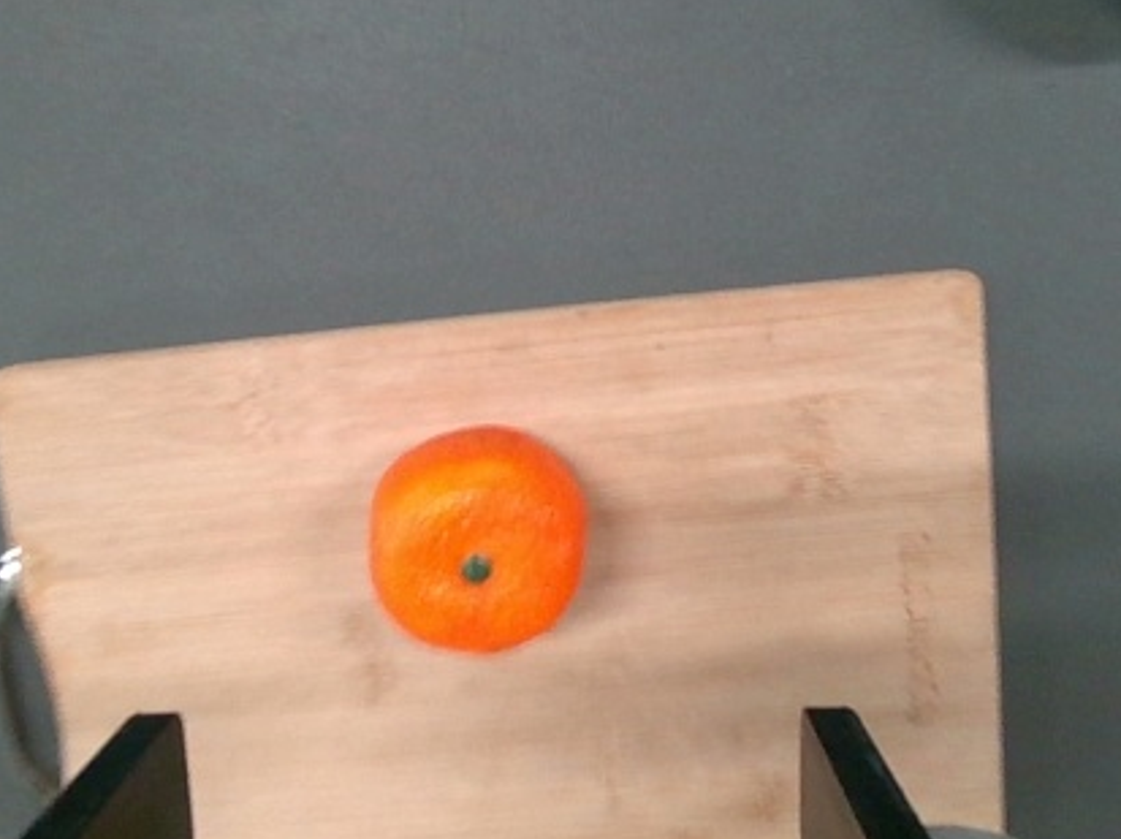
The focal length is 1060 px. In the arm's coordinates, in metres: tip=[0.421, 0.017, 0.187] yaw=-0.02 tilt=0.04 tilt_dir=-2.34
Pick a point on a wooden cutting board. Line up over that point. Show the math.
Wooden cutting board: at (565, 805)
Spot straight below the gripper: (543, 541)
Offset right in the image: about 0.002 m
Offset up in the image: about -0.110 m
Image right, in the arm's axes = (cos(yaw), sin(yaw)) = (cos(-0.02), sin(-0.02)) = (1.000, -0.020)
Image up, in the arm's axes = (-sin(yaw), cos(yaw)) = (0.020, 1.000)
Move = offset right * image right + offset up * image up = 0.002 * (1.000, -0.020) + (-0.110) * (0.020, 1.000) = (0.000, -0.110) m
Target = tip + move = (0.421, 0.017) + (0.000, -0.110) = (0.421, -0.093) m
Length of the move = sqrt(0.000^2 + (-0.110)^2) = 0.110 m
Lined up before the move (within 0.02 m)? 0.110 >= 0.02, so no
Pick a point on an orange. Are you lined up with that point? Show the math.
Orange: at (481, 506)
Spot straight below the gripper: (543, 541)
Offset right in the image: about -0.017 m
Offset up in the image: about 0.012 m
Image right, in the arm's axes = (cos(yaw), sin(yaw)) = (cos(-0.02), sin(-0.02)) = (1.000, -0.020)
Image up, in the arm's axes = (-sin(yaw), cos(yaw)) = (0.020, 1.000)
Move = offset right * image right + offset up * image up = -0.017 * (1.000, -0.020) + 0.012 * (0.020, 1.000) = (-0.017, 0.012) m
Target = tip + move = (0.421, 0.017) + (-0.017, 0.012) = (0.404, 0.029) m
Length of the move = sqrt((-0.017)^2 + 0.012^2) = 0.021 m
Lined up (within 0.02 m)? 0.021 >= 0.02, so no
